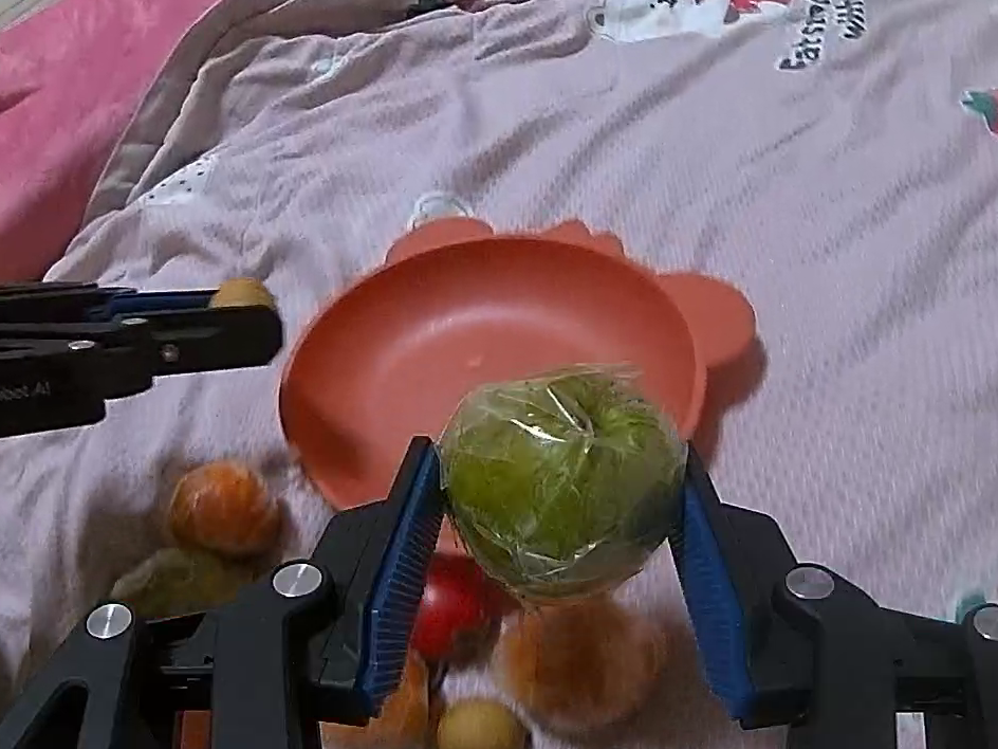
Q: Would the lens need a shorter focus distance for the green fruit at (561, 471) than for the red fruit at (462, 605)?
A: yes
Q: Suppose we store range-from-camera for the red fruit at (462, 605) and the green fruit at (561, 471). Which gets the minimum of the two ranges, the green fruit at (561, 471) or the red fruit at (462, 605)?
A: the green fruit
